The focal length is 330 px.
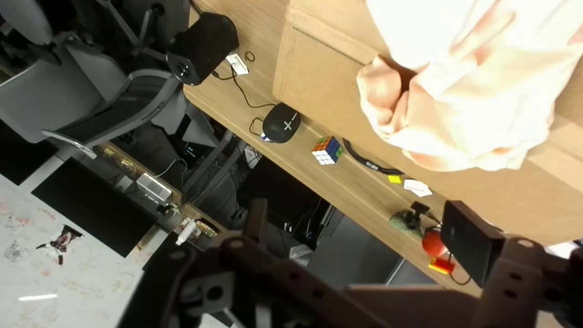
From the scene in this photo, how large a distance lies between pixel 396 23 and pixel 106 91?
2.364m

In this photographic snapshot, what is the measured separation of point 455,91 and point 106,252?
10.309 feet

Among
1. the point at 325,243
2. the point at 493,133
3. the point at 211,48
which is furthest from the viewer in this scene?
the point at 325,243

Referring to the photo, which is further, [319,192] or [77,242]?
[77,242]

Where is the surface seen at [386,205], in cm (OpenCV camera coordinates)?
(32.0, 13.7, 114.2)

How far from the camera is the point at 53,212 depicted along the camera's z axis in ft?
8.950

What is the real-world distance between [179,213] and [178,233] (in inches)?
6.89

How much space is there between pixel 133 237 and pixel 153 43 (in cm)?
155.1

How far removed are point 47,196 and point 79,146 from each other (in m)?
1.460

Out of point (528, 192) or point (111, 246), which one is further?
point (111, 246)

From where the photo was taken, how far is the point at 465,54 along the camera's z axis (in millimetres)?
268

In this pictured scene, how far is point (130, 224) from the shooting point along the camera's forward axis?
2.781 metres

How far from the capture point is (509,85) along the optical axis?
287mm

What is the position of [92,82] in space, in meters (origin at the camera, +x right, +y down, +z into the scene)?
(-1.323, -0.553, 2.211)

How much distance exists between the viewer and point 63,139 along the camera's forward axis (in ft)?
5.296

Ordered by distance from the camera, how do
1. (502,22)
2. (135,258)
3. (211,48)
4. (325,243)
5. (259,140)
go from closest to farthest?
(502,22) < (211,48) < (259,140) < (325,243) < (135,258)

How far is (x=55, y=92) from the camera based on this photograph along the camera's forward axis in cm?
215.0

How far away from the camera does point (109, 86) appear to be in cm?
214.9

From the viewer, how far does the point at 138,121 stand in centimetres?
164.4

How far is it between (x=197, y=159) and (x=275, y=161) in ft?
5.952

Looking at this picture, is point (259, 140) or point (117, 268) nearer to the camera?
point (259, 140)

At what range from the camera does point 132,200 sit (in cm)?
286.8

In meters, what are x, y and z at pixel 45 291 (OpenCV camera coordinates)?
(-1.923, 0.980, 2.599)
